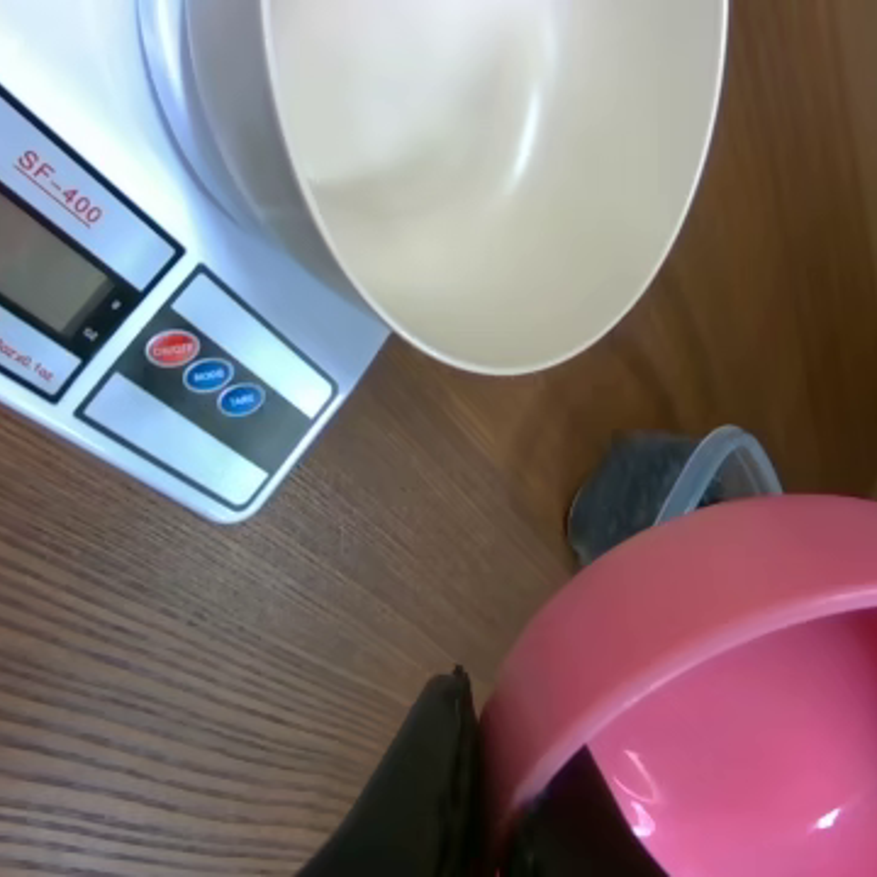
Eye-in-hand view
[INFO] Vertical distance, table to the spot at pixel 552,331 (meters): 0.094
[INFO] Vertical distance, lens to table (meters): 0.242
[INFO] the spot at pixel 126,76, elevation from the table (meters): 0.024
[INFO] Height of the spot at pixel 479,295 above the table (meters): 0.067
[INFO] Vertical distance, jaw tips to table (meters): 0.190
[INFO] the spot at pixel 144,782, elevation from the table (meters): 0.000
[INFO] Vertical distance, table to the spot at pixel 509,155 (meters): 0.046
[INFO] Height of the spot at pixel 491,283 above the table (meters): 0.065
